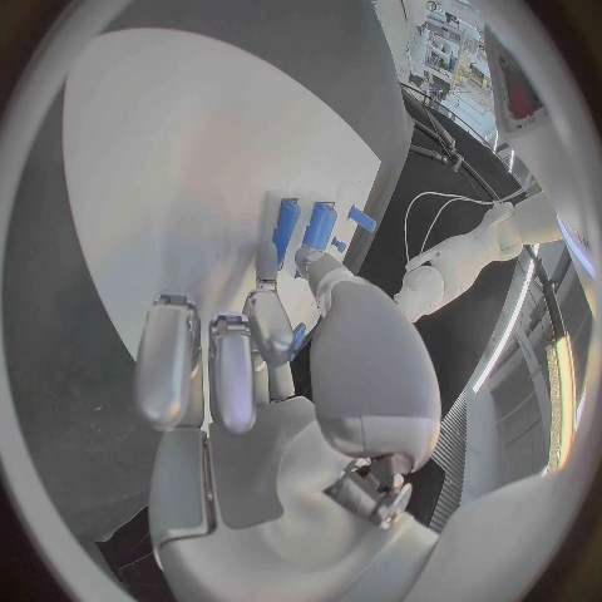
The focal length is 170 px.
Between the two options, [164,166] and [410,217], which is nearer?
[164,166]

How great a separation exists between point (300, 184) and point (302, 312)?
214mm

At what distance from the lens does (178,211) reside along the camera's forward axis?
0.069 m

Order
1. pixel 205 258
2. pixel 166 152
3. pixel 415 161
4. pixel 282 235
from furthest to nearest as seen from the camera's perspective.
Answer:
pixel 415 161
pixel 282 235
pixel 205 258
pixel 166 152

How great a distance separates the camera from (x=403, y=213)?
0.569 meters

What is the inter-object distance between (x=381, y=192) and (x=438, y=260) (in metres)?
0.200

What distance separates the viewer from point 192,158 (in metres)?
0.061

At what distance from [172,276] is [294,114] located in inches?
4.50

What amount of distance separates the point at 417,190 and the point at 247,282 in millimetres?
716

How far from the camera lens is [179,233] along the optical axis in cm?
7.5

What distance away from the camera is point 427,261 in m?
0.334

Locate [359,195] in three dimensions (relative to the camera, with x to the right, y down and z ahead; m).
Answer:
(0.107, -0.139, 0.249)

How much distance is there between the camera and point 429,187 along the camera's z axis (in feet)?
1.562

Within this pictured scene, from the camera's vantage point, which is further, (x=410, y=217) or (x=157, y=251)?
(x=410, y=217)

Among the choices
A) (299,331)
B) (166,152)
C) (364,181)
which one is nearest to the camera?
(166,152)

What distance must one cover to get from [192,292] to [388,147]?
39.1 centimetres

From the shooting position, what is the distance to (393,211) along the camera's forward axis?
59.0 cm

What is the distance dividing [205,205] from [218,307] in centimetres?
6.9

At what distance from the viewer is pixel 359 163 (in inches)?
7.70

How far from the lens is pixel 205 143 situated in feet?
0.203

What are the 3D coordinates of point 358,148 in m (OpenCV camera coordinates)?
(0.081, -0.154, 0.174)

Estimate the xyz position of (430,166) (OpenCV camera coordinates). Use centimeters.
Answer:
(52.4, -41.3, 44.7)

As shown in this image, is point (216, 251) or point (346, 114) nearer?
point (216, 251)
